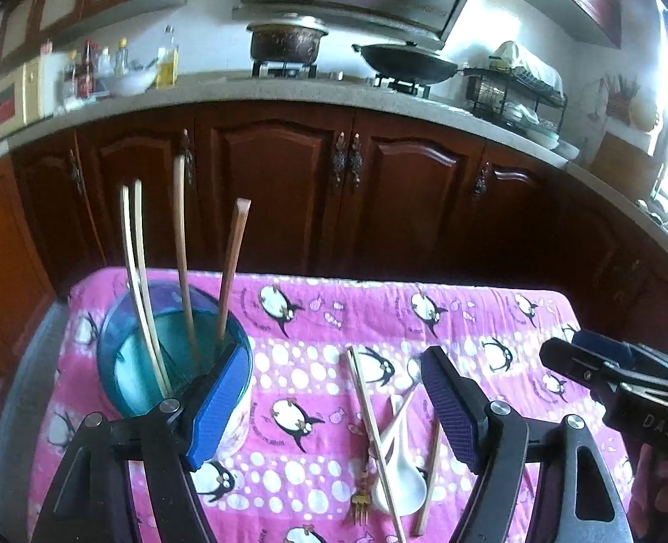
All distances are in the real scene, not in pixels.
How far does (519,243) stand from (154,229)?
126.6cm

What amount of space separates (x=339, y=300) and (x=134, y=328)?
0.768ft

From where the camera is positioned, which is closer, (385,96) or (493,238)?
(385,96)

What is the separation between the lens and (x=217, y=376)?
9.0 centimetres

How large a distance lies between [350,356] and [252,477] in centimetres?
17.8

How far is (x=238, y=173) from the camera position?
68.1 centimetres

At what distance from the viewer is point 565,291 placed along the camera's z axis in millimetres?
762

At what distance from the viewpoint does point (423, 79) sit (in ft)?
2.45

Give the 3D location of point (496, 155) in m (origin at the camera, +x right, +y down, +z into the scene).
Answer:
(0.486, -0.352, 0.711)

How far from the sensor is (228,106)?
0.57 meters

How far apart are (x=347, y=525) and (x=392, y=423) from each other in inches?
4.67

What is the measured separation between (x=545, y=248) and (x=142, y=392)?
1185 millimetres

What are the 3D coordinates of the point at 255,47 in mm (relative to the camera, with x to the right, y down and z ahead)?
(-231, -667, 637)

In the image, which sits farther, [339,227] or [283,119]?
[339,227]

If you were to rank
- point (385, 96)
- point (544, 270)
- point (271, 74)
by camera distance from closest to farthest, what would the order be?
point (385, 96)
point (271, 74)
point (544, 270)

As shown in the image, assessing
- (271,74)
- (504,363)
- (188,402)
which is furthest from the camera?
(271,74)

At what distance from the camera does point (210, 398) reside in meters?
0.08

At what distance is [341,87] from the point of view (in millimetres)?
563

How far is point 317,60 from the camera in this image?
93.1 cm

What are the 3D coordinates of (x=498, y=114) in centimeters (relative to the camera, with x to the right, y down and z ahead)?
(69.1, -66.7, 93.0)

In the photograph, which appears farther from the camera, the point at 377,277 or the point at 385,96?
the point at 377,277

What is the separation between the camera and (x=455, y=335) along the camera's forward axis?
14.11 inches

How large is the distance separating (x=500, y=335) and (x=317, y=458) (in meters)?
0.30
